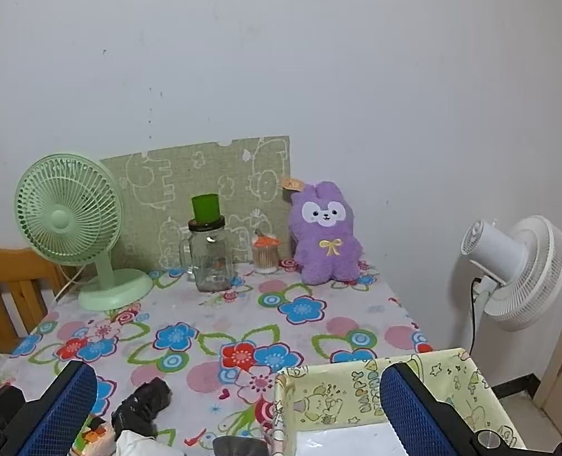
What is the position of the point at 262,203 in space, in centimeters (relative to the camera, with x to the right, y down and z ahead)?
(-4.2, -5.6, 77.8)

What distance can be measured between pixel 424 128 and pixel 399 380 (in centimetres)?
78.7

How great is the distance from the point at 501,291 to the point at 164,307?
0.763m

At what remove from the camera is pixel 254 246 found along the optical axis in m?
0.712

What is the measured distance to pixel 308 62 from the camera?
695mm

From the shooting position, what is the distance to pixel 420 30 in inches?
27.07

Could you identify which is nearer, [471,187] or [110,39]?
[110,39]

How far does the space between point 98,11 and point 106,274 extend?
0.619 metres

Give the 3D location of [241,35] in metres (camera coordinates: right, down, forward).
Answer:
(-0.072, -0.423, 0.664)

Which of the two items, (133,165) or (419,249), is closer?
(133,165)

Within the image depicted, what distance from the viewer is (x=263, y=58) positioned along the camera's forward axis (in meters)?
0.684

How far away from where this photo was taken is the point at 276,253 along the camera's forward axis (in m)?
0.728

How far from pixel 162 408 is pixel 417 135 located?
2.507ft

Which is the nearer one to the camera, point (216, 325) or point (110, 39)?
point (216, 325)

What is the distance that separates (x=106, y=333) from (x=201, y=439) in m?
0.312

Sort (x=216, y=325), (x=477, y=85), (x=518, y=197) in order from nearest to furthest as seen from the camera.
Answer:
(x=216, y=325)
(x=477, y=85)
(x=518, y=197)

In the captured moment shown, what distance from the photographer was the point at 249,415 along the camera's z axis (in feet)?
1.176

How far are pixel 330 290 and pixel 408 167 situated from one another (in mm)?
366

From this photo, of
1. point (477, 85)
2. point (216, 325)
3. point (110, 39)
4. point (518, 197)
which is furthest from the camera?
point (518, 197)

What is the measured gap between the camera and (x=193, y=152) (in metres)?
0.730

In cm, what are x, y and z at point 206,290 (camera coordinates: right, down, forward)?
(-14.9, 12.5, 67.0)

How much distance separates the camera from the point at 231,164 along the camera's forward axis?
0.747m

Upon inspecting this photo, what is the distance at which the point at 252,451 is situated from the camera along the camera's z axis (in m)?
0.271
